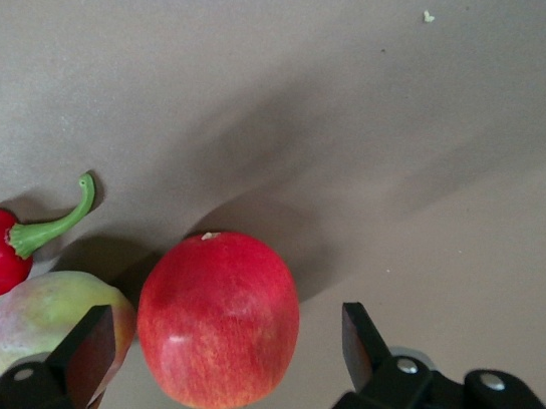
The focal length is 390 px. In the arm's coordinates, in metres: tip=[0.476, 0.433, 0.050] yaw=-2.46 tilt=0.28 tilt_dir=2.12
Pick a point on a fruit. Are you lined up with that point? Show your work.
Fruit: at (219, 304)
Going straight down, the gripper lands at: (228, 311)
Offset right in the image ≈ -0.002 m
Offset up in the image ≈ 0.010 m
Image right, in the arm's axes = (cos(yaw), sin(yaw)) = (cos(-2.46), sin(-2.46)) = (-0.777, -0.630)
Image up, in the arm's axes = (-sin(yaw), cos(yaw)) = (0.630, -0.777)
Move = offset right * image right + offset up * image up = -0.002 * (-0.777, -0.630) + 0.010 * (0.630, -0.777) = (0.008, -0.007) m
Target = tip + move = (0.476, 0.433) + (0.008, -0.007) = (0.484, 0.426) m
Distance to move = sqrt(0.008^2 + (-0.007)^2) = 0.011 m
Lined up (within 0.02 m)? 0.011 < 0.02, so yes
